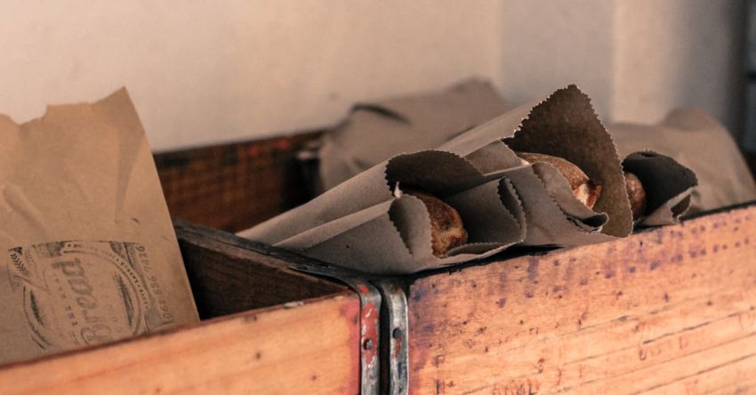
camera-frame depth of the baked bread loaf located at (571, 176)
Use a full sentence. In this image, the depth of the baked bread loaf located at (571, 176) is roughly 4.4 ft.
